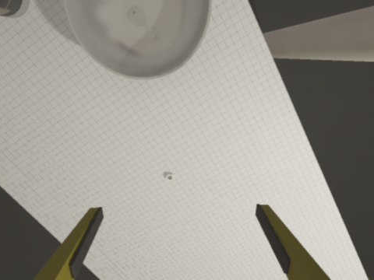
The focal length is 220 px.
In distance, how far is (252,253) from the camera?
0.477m

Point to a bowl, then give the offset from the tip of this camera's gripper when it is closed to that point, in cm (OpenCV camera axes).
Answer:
(134, 42), offset (-7.1, -18.2, 18.4)

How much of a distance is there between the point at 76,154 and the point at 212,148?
237 mm

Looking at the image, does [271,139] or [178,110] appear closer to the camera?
[178,110]

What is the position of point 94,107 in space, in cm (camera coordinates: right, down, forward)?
(-14.9, -5.2, 35.3)

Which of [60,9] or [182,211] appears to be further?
[182,211]

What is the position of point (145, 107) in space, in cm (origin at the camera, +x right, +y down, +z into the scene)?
(-6.6, -5.2, 35.6)

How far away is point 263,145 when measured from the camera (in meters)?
0.387

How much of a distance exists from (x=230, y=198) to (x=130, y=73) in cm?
28.7

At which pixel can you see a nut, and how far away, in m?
(170, 178), 0.401 m

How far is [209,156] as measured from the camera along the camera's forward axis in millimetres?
391

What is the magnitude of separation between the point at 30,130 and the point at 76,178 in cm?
11.1

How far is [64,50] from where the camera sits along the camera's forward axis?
0.321 m

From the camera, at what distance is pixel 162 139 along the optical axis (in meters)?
0.377

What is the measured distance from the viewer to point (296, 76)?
3.488 ft

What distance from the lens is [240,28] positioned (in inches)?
12.58

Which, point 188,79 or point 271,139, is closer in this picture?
point 188,79

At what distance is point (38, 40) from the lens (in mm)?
315

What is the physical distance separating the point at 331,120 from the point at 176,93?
1.098 meters
